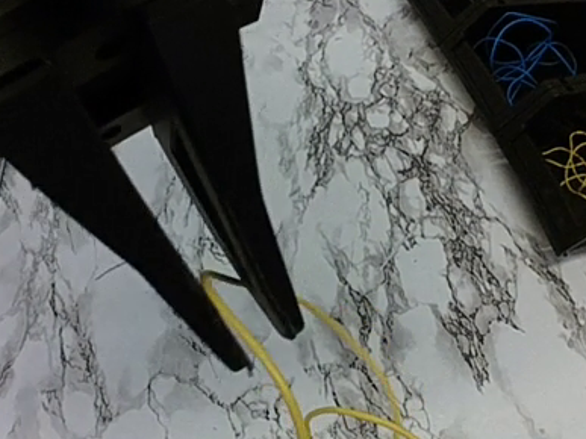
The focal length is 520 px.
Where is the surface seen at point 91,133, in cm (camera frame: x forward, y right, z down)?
(9.4, -3.9, -1.6)

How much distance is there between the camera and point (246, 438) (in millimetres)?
328

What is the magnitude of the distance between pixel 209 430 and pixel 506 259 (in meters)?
0.258

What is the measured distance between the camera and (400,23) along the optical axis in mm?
548

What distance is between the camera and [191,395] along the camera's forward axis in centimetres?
34.4

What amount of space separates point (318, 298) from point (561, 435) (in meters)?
0.206

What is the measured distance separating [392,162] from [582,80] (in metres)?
0.182

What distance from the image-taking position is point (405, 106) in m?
0.479

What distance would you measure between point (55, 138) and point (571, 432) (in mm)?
370

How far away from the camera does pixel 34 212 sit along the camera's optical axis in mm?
430

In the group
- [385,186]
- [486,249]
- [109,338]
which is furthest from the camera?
[385,186]

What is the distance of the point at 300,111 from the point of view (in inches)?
18.88

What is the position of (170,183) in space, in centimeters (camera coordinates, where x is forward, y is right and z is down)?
(44.0, -10.5, -3.0)

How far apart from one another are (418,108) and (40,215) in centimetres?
36.2

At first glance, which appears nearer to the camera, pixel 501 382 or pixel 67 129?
pixel 67 129

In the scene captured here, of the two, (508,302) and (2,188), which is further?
(2,188)

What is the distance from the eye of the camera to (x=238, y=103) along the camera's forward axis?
103mm

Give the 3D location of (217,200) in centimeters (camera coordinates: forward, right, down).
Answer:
(10.8, -1.6, -0.4)

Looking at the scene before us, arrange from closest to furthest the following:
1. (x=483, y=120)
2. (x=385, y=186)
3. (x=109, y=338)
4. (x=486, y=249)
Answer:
(x=109, y=338) < (x=486, y=249) < (x=385, y=186) < (x=483, y=120)

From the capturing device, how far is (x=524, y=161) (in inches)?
15.59

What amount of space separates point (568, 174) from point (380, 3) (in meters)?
0.295

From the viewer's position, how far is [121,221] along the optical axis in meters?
0.101

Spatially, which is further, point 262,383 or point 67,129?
point 262,383
